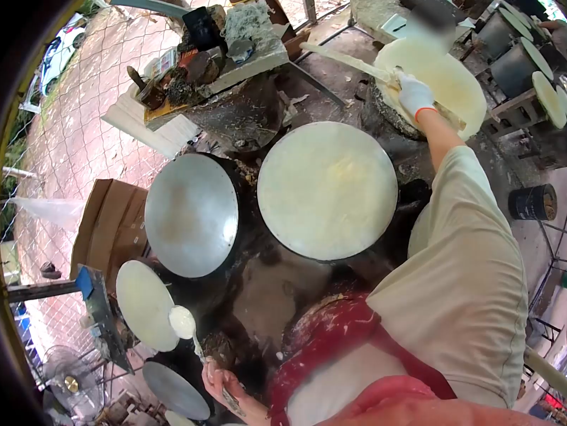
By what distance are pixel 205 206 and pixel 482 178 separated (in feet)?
2.16

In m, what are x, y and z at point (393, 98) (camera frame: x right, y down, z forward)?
(0.289, -0.327, 0.491)

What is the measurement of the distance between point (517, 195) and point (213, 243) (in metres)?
2.22

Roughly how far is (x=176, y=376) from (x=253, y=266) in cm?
88.7

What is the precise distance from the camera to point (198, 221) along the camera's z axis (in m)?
0.62

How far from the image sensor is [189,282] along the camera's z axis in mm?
943

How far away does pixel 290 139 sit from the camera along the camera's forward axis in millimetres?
601

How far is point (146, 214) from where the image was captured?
2.170 ft

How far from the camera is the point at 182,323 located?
1.532 feet

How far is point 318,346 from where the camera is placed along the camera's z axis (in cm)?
29.9

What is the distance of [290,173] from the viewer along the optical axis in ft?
1.96

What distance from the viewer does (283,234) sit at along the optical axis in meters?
0.59

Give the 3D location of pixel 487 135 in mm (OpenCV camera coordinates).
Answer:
(1664, -709, 1142)

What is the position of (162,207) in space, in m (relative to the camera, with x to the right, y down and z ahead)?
(-0.399, -0.024, 0.633)

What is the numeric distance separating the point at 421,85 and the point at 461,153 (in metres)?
0.26

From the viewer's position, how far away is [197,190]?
0.62 metres

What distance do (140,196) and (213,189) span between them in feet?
3.36
